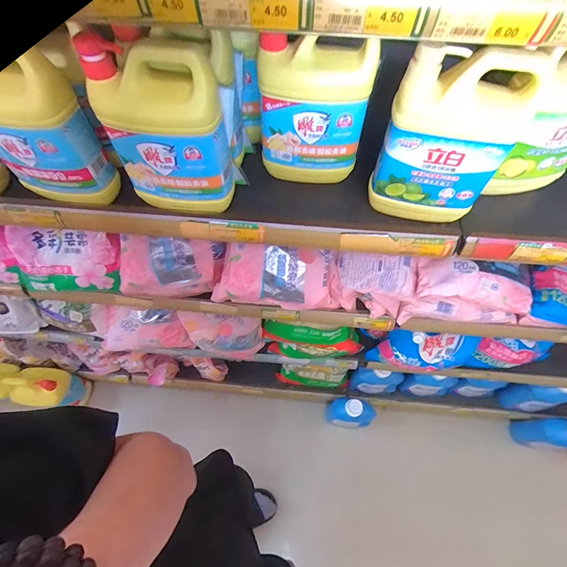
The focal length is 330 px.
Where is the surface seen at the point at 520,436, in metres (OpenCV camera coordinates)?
(0.929, 0.601, 1.288)

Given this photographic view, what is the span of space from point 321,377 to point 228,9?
1175 mm

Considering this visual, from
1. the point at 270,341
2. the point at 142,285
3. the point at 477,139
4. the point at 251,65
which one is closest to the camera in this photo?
the point at 477,139

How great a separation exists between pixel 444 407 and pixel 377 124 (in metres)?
1.22

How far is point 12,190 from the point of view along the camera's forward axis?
49.4 centimetres

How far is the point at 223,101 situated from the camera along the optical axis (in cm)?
39.9

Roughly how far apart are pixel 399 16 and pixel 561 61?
25.2 centimetres

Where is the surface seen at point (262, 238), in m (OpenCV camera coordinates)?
(-0.034, -0.072, 0.529)

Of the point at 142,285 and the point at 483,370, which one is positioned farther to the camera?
the point at 483,370

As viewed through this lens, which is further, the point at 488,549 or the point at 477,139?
the point at 488,549

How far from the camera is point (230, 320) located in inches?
36.05

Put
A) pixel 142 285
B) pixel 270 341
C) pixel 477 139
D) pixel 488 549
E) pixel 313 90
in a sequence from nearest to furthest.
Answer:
pixel 477 139
pixel 313 90
pixel 142 285
pixel 270 341
pixel 488 549

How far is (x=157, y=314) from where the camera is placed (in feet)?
3.31

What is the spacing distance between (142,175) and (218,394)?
113.8 centimetres

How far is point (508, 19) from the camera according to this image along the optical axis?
253 millimetres

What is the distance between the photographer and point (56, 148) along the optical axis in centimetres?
41.8

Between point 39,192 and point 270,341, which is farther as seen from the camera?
point 270,341

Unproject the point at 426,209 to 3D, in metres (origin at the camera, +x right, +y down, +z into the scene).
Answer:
(0.210, -0.108, 0.482)

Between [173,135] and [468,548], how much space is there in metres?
1.73

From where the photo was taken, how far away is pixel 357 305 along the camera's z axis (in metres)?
0.78

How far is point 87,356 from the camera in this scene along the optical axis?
128.6 centimetres

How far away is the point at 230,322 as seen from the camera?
0.92m

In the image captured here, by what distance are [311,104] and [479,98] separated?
19.3 centimetres
